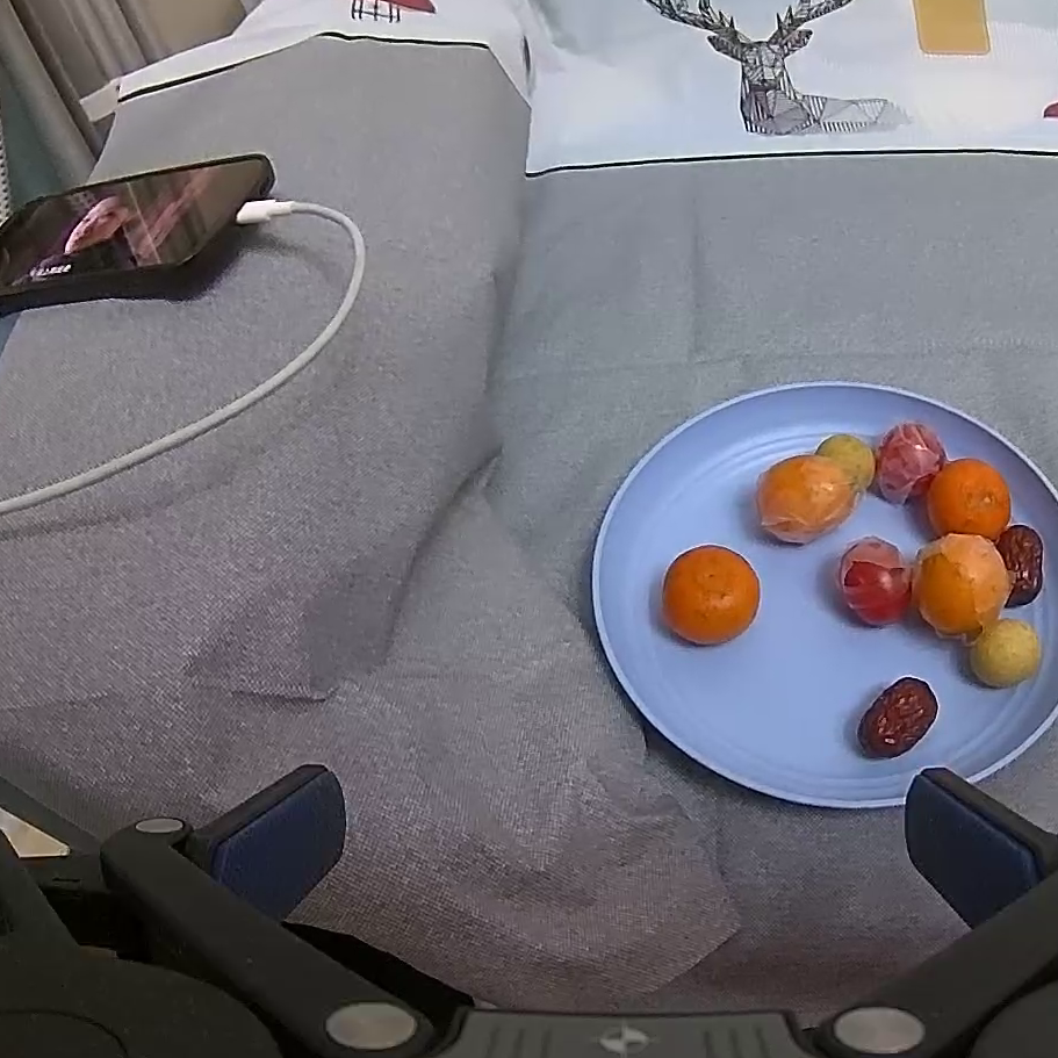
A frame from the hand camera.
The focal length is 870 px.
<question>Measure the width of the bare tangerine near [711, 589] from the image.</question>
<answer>Around 3.7 cm across.</answer>
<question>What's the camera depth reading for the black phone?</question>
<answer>27.9 cm.</answer>
